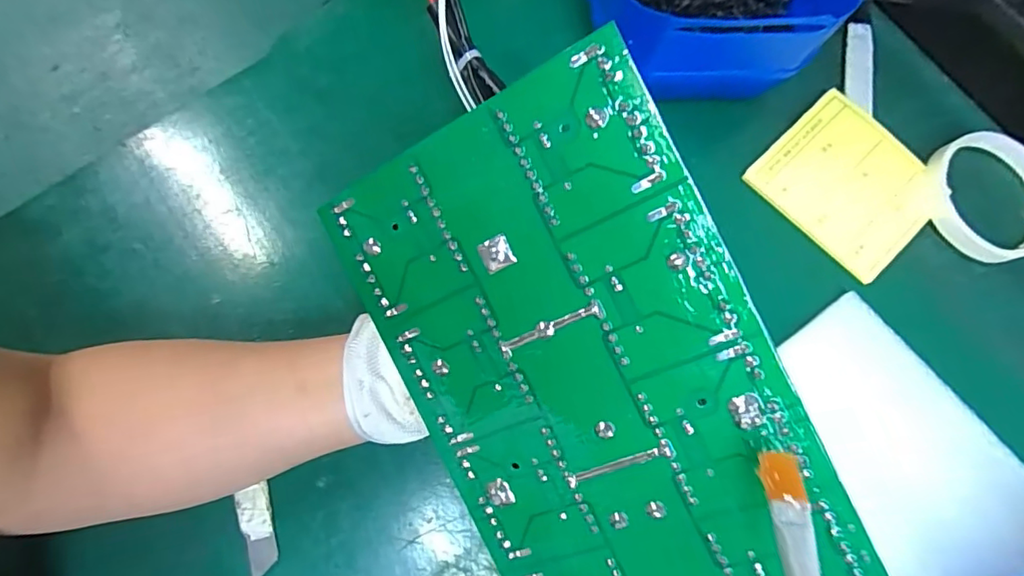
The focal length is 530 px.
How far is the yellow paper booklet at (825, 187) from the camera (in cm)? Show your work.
Edge pixels: (787, 130), (911, 241)
Physical size ~ 11.3 cm
Size in pixels = sqrt((911 - 787)**2 + (241 - 130)**2) = 166 px
Distance from the camera = focal length * physical size / size in pixels = 530 * 11.3 / 166 = 36.1 cm
